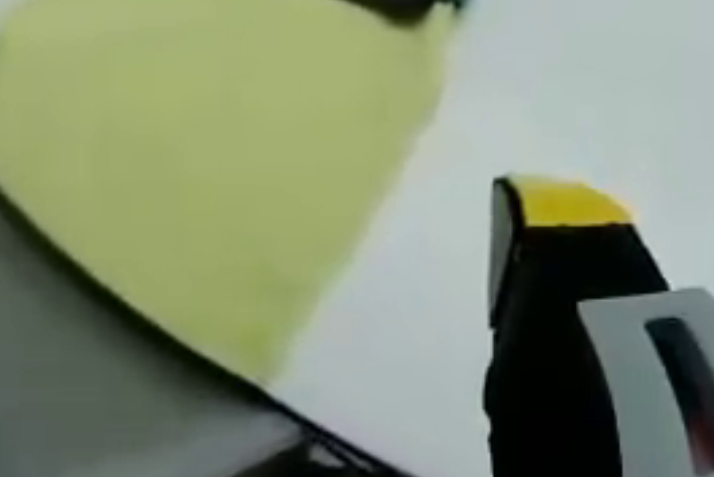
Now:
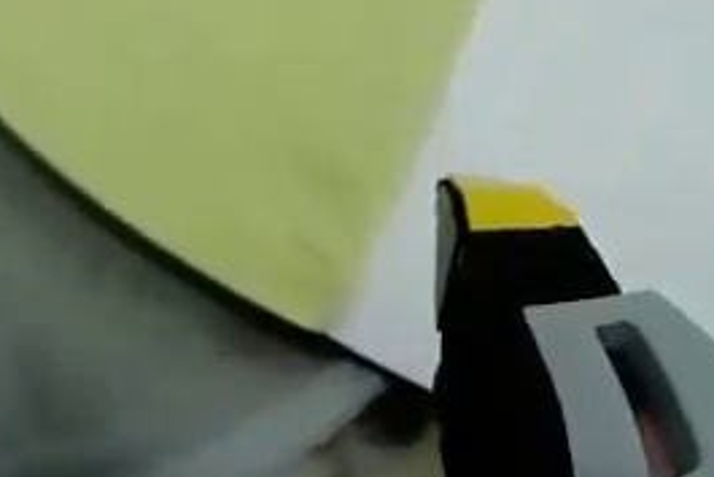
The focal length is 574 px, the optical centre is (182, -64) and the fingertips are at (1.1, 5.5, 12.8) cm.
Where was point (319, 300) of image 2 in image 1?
[257, 362]
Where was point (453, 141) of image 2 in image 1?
[364, 274]
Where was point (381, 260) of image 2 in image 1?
[301, 345]
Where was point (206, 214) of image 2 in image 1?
[174, 293]
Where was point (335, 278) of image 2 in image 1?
[269, 350]
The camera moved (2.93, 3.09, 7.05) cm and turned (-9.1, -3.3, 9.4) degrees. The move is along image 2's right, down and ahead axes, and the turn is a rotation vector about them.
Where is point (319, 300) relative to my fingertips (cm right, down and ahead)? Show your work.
Match in image 1: (257, 362)
Lens distortion: too large to triangulate
Depth ≈ 15.8 cm
Right of the camera ≈ 4.5 cm
Down from the camera ≈ 12.0 cm
From the fingertips = (right, down, depth) - fingertips = (4.5, 12.0, 15.8) - (1.1, 5.5, 12.8) = (3.4, 6.5, 3.0) cm
Would closing now pinch that exact spot? no
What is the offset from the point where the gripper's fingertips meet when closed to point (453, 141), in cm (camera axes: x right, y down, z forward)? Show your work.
Match in image 1: (364, 274)
Lens distortion: too large to triangulate
Depth ≈ 17.2 cm
Right of the camera ≈ 9.3 cm
Down from the camera ≈ 7.0 cm
From the fingertips = (right, down, depth) - fingertips = (9.3, 7.0, 17.2) - (1.1, 5.5, 12.8) = (8.2, 1.5, 4.4) cm
Would closing now pinch that exact spot? no
